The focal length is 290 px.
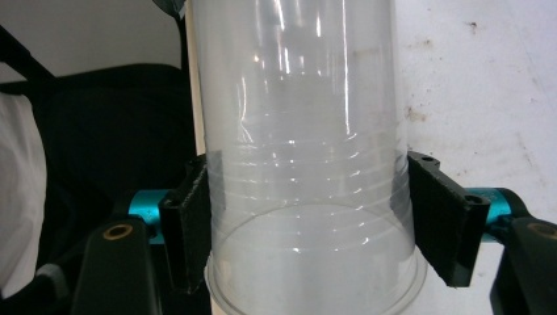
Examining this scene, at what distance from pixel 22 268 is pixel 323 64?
451mm

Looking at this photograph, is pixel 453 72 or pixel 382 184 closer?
pixel 382 184

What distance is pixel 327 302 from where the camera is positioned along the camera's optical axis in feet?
0.22

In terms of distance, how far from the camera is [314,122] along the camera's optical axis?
68 millimetres

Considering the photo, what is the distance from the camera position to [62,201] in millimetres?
379

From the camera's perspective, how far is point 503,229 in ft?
0.23

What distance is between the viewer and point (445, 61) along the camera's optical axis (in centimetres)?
26.1

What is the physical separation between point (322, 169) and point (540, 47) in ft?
1.06

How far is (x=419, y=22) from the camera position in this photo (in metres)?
0.27

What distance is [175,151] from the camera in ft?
1.37

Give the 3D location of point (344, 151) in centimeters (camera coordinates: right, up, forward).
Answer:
(1.6, 0.1, 6.9)

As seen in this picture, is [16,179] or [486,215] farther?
[16,179]

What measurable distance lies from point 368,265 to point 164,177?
388 millimetres

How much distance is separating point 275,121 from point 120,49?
3.774ft

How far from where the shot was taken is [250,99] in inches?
2.68

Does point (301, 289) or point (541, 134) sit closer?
point (301, 289)

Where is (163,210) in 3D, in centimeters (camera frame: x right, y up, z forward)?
(-2.7, -1.3, 6.7)
